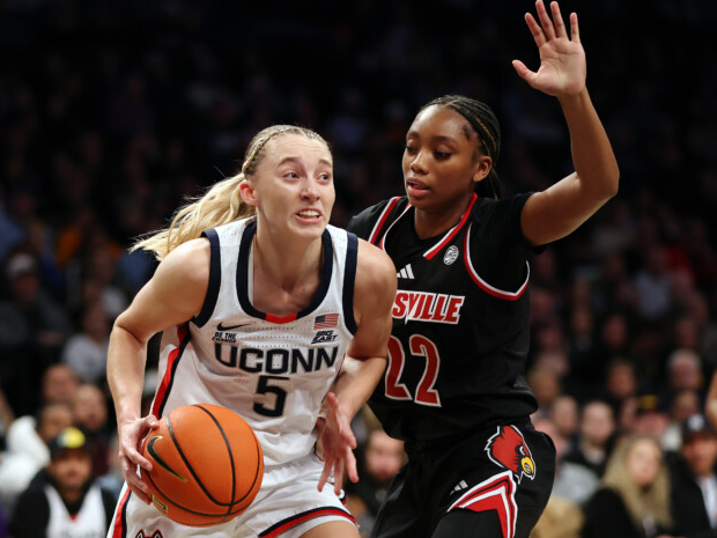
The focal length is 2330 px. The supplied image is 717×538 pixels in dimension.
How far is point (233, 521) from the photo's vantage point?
7.55 m

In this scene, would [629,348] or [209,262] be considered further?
[629,348]

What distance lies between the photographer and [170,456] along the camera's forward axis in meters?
6.85

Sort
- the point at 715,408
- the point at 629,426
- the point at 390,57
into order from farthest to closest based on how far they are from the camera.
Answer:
the point at 390,57 → the point at 629,426 → the point at 715,408

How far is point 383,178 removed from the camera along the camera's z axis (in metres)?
22.7

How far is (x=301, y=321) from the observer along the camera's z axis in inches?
293

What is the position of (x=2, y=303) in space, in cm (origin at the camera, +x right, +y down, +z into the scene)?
(-276, 27, 1806)

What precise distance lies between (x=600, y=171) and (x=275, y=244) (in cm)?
107

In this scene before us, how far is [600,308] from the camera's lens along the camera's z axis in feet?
70.9

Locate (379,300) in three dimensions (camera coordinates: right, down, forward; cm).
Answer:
(7, 10, 763)

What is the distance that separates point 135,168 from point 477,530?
44.4ft

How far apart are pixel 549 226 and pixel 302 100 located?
1627 centimetres

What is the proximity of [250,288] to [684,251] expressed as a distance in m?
17.2

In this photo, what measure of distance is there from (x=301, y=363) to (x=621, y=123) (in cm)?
1950

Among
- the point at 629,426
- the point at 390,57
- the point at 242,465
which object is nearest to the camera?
the point at 242,465

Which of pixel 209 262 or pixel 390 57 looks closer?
pixel 209 262

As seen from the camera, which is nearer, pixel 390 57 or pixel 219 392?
pixel 219 392

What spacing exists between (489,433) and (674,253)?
1577 centimetres

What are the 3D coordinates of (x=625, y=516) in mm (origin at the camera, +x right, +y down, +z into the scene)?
(1705, 1583, 14911)

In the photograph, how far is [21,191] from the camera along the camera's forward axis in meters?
20.2

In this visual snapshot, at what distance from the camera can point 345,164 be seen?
23202mm

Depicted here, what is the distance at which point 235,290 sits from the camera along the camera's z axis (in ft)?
24.2

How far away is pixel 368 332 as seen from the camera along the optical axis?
25.4 feet
